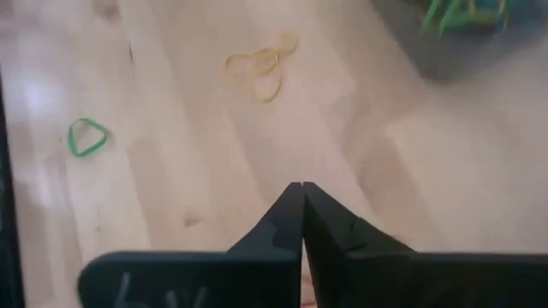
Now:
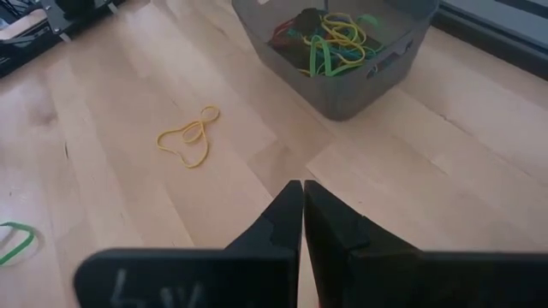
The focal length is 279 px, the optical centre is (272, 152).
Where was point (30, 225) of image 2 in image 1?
[104, 126]
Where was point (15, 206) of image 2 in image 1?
[87, 103]
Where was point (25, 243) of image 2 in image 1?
[100, 142]
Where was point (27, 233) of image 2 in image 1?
[102, 133]
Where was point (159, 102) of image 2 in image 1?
[230, 15]
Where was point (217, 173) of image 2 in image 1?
[286, 114]
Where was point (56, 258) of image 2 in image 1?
[127, 163]
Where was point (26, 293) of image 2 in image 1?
[104, 187]
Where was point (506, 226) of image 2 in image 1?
out of view
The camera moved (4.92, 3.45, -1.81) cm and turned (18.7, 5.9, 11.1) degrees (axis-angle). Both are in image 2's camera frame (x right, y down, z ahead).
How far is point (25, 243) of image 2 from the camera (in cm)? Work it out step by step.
Same point in image 1: (100, 142)
Lens distortion: small
With the camera's turn undone = (100, 142) rotated by (-18.7, -5.9, -11.1) degrees = (55, 280)
Disparity in y = 280 - 243 = 37 px
Pixels from centre = 280 - 152 = 128 px
Depth = (focal length * move down - pixels from centre * move ahead) / disparity = (279 * 3.45 - 128 * (-1.81)) / 37 = (962.55 - (-231.68)) / 37 = 1194.23 / 37 = 32.3 cm
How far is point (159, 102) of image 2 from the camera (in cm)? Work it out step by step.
Same point in image 1: (230, 15)
Lens distortion: small
With the camera's turn undone = (230, 15) rotated by (-18.7, -5.9, -11.1) degrees = (190, 125)
Disparity in x = 190 - 159 = 31 px
Pixels from centre = 190 - 272 = -82 px
Depth = (focal length * move right - pixels from centre * move ahead) / disparity = (279 * 4.92 - (-82) * (-1.81)) / 31 = (1372.68 - 148.42) / 31 = 1224.26 / 31 = 39.5 cm
